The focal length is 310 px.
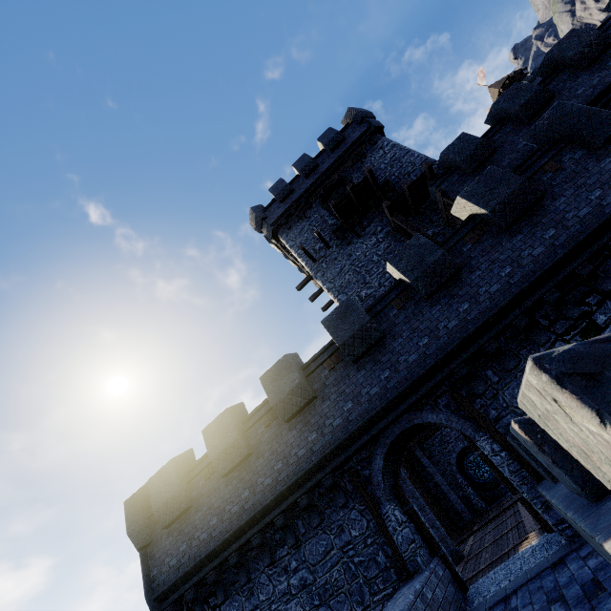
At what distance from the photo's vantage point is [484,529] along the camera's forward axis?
1520 centimetres

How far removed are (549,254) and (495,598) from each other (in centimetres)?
815

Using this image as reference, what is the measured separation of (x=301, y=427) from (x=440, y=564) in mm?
4880

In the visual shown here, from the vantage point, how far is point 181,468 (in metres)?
11.5

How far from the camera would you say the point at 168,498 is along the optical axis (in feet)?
35.4

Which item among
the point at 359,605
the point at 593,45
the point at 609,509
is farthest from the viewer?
the point at 593,45

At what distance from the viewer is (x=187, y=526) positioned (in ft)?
34.7

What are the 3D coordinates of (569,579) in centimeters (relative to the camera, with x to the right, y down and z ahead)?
(441, 457, 510)

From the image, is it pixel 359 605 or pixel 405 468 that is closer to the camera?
pixel 359 605

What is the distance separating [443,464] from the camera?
22969mm

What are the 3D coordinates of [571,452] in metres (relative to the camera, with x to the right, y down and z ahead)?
(1.83, 1.01, 2.10)

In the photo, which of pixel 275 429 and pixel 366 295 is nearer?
pixel 275 429

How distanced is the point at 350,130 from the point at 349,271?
11388 millimetres

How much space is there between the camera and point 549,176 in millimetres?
9055

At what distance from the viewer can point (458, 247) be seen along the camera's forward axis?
9594 mm

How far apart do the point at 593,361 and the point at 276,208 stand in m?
22.8

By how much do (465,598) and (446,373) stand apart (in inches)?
207

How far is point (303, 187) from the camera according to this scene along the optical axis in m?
22.0

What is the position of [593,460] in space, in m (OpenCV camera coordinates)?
(1.67, 0.90, 1.77)

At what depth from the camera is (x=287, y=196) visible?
22375 mm

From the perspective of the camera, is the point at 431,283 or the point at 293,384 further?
the point at 293,384

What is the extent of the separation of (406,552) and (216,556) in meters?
6.08

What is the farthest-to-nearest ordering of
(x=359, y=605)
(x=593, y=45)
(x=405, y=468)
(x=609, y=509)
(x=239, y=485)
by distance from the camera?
(x=405, y=468), (x=593, y=45), (x=239, y=485), (x=359, y=605), (x=609, y=509)
